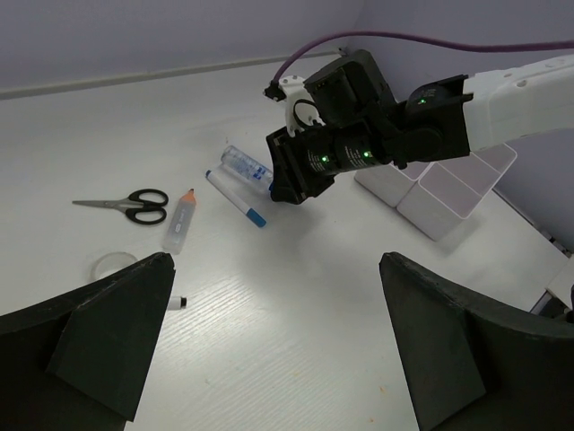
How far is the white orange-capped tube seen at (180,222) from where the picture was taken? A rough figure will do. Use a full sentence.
The white orange-capped tube seen at (180,222) has a depth from the camera of 18 in.

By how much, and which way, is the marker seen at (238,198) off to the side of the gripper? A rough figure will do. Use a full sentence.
The side offset from the fingertips to the marker seen at (238,198) works out to 3 in to the left.

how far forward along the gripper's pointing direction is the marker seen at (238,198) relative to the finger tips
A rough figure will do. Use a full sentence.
The remaining forward travel before the fingers are even with the marker seen at (238,198) is 10 in.

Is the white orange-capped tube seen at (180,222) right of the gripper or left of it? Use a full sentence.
The white orange-capped tube seen at (180,222) lies to the gripper's left.

